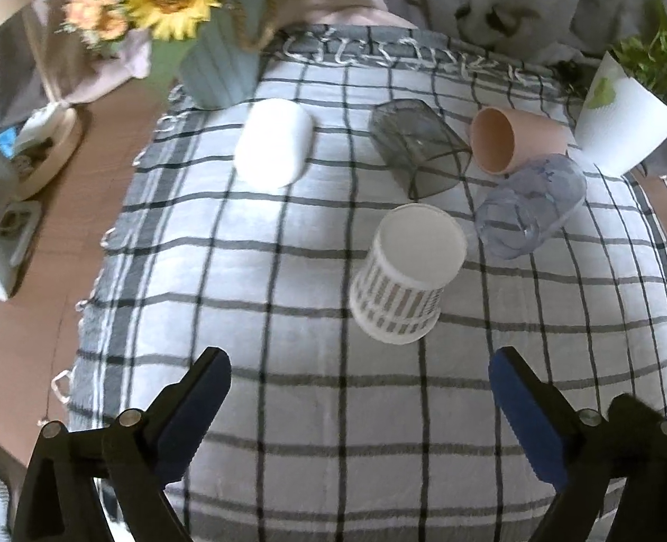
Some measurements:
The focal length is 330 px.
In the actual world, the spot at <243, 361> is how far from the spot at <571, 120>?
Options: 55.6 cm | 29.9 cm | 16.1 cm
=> 55.6 cm
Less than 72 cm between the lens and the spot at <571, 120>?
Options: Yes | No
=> Yes
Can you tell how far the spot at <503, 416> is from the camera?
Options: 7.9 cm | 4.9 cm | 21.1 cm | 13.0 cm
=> 21.1 cm
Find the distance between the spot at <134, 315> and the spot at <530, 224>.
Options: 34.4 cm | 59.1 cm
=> 34.4 cm
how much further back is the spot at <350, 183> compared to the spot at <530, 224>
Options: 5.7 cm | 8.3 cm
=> 8.3 cm
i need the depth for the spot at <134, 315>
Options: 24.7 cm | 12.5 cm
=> 24.7 cm
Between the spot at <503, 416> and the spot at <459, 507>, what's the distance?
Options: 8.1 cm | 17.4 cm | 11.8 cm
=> 8.1 cm
